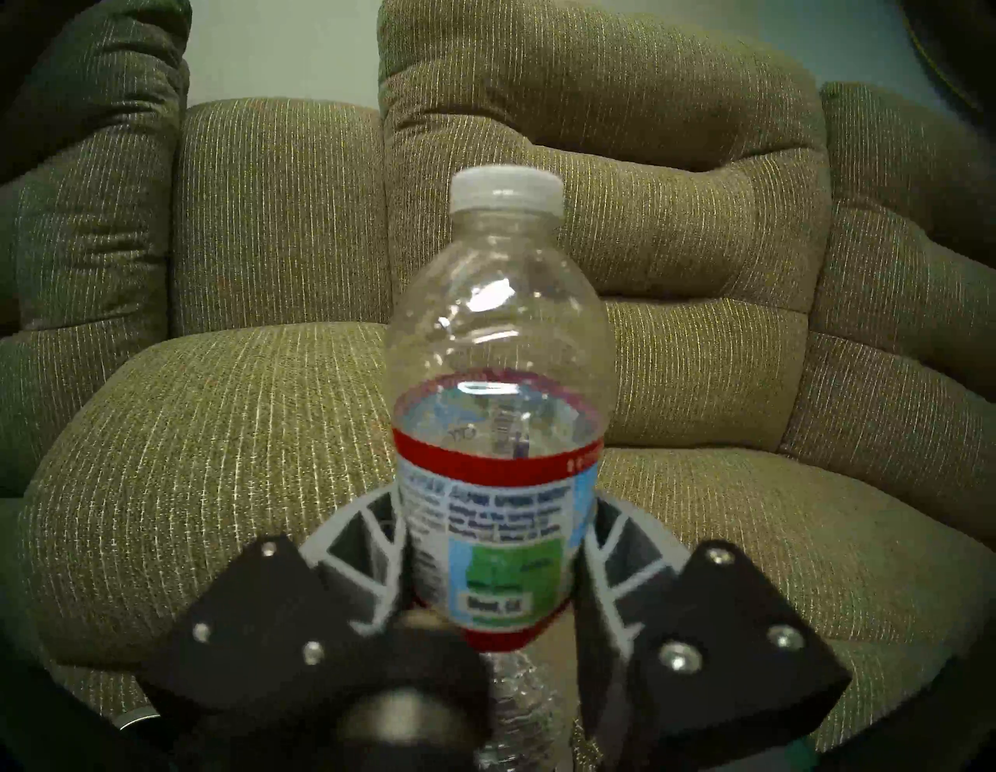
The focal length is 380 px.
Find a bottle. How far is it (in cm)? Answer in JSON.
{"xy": [499, 336], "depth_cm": 7.1}
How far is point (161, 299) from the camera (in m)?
0.406
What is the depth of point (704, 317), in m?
0.506
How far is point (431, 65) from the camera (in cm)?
43.9
